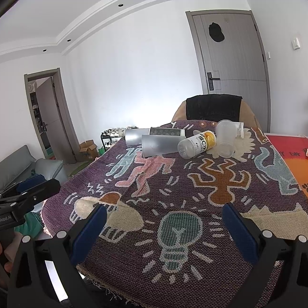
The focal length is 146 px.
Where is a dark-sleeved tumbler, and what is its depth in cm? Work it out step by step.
Location: (167, 131)
Endpoints: (149, 130), (184, 132)
Size in pixels = √((184 − 149)² + (132 − 130)²) = 35 px
Real size ≈ 13.5 cm
Distance = focal length × real size ÷ size in pixels = 146 × 13.5 ÷ 35 = 56.3 cm
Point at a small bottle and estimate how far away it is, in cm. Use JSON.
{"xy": [196, 144], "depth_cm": 43.5}
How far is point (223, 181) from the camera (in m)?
0.329
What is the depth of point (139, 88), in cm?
187.3
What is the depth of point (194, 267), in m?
0.167
